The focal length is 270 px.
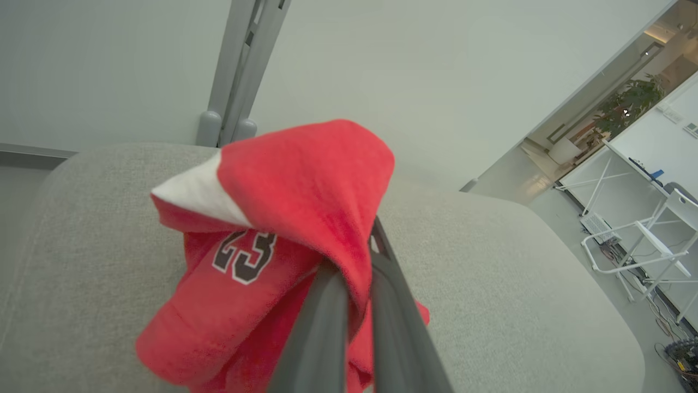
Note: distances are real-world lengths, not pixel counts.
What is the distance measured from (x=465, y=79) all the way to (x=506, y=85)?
162mm

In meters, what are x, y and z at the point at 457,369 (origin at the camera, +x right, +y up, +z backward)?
(0.109, -0.175, -0.265)

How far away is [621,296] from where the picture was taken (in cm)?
208.6

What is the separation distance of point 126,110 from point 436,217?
0.594m

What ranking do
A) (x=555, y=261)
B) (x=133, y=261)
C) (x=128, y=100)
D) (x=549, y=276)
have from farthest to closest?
(x=555, y=261)
(x=549, y=276)
(x=128, y=100)
(x=133, y=261)

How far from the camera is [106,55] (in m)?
0.403

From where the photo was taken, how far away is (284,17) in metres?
0.451

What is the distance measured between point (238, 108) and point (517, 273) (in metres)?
0.620

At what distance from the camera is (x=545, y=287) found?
485mm

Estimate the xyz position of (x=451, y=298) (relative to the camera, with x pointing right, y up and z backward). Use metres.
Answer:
(0.128, -0.129, -0.330)

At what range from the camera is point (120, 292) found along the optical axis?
7.18 inches

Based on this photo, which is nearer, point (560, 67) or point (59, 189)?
point (59, 189)

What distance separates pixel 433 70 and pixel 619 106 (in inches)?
182.63

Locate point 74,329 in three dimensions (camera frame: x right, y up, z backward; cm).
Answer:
(-17.7, -8.6, -16.2)

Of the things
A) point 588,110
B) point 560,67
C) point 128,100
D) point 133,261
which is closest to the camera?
point 133,261

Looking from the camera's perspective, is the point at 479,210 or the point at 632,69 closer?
the point at 479,210

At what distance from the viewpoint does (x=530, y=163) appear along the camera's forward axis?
11.621 ft

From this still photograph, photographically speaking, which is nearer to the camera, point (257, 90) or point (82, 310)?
point (82, 310)

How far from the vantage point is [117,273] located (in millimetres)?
189

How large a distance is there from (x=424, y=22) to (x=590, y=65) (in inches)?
26.25

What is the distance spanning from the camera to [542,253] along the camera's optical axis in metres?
0.592

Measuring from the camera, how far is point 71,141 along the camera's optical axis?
18.97 inches

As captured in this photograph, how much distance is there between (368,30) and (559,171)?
14.489ft
